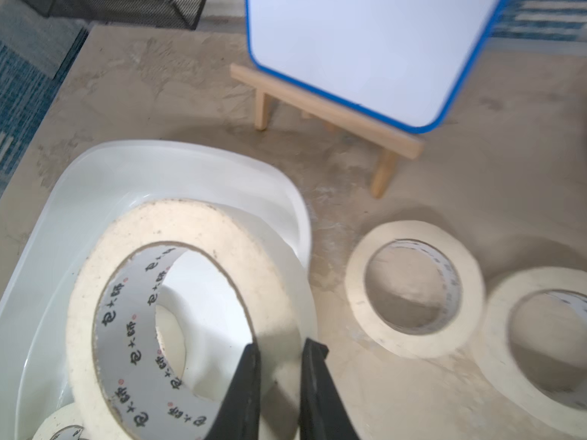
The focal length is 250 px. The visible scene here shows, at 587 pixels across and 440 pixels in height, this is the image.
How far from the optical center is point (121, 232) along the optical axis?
0.10 m

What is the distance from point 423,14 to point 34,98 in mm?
719

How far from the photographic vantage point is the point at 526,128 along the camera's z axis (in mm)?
290

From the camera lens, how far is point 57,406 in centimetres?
31.7

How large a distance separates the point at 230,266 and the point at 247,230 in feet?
0.04

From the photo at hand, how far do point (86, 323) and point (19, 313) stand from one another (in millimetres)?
286

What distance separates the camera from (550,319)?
247 millimetres

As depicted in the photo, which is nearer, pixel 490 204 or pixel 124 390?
pixel 124 390

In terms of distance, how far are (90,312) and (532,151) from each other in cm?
40.0

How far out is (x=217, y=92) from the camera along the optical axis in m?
0.40

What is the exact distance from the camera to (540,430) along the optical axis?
0.23m

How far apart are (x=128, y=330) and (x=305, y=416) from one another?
4.06 inches

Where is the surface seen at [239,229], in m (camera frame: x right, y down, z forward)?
(-0.019, 0.003, 0.088)

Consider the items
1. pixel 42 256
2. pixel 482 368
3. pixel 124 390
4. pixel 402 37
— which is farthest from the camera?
pixel 42 256

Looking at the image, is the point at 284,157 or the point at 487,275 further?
the point at 284,157

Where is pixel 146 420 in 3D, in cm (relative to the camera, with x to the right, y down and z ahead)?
(-6.4, 8.1, 10.8)

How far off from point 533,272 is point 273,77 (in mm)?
298

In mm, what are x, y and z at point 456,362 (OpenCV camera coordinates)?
(156, 127, 253)

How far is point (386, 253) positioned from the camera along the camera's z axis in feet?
0.95

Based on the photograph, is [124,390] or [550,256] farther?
[550,256]

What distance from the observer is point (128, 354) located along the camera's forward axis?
0.394 ft

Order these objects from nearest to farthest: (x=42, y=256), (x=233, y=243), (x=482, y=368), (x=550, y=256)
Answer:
(x=233, y=243) < (x=482, y=368) < (x=550, y=256) < (x=42, y=256)

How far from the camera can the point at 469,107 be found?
1.011ft
